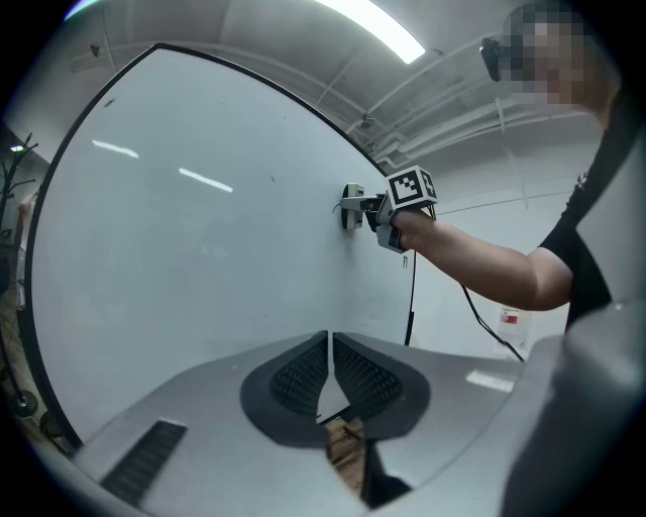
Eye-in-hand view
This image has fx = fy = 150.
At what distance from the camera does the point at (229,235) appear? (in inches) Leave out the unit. 8.6
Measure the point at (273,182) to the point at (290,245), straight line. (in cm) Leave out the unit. 12.8
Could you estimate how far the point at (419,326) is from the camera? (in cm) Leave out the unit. 151.9
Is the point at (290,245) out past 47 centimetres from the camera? no
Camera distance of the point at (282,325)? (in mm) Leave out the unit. 276
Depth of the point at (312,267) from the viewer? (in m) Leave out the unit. 0.326
